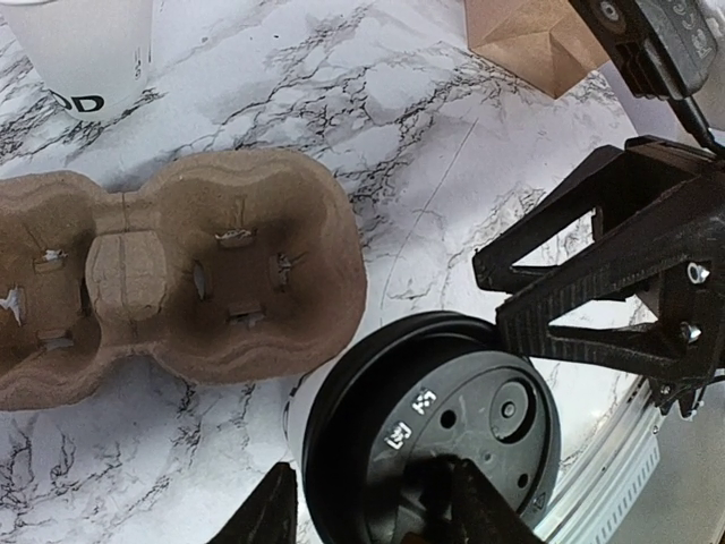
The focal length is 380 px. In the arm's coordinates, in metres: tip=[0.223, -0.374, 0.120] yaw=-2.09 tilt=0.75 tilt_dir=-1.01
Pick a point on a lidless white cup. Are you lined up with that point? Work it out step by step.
Lidless white cup: pixel (86, 45)
Spot straight below the gripper: (372, 478)
Error right in the image ≈ -0.120 m
Error up in the image ≈ 0.163 m
Image right, in the arm's axes = (cos(yaw), sin(yaw)) = (cos(-2.09), sin(-2.09)) = (-0.496, -0.868)
Image up, in the arm's axes = (-sin(yaw), cos(yaw)) = (0.868, -0.496)
Move = error right × image right + error up × image up = -0.120 × (-0.496, -0.868) + 0.163 × (0.868, -0.496) = (0.201, 0.023) m
New position = tip + move = (0.223, -0.374) + (0.201, 0.023) = (0.424, -0.351) m
Distance to move = √(0.201² + 0.023²) = 0.202 m
Lined up (within 0.02 m)? 0.202 ≥ 0.02, so no
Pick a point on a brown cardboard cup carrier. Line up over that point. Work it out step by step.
Brown cardboard cup carrier: pixel (222, 271)
Spot straight below the gripper: (372, 478)
Error right in the image ≈ -0.038 m
Error up in the image ≈ 0.079 m
Image right, in the arm's axes = (cos(yaw), sin(yaw)) = (cos(-2.09), sin(-2.09)) = (-0.496, -0.868)
Image up, in the arm's axes = (-sin(yaw), cos(yaw)) = (0.868, -0.496)
Move = error right × image right + error up × image up = -0.038 × (-0.496, -0.868) + 0.079 × (0.868, -0.496) = (0.087, -0.006) m
New position = tip + move = (0.223, -0.374) + (0.087, -0.006) = (0.310, -0.380) m
Distance to move = √(0.087² + (-0.006)²) = 0.087 m
Lined up before the move (within 0.02 m)? 0.087 ≥ 0.02, so no
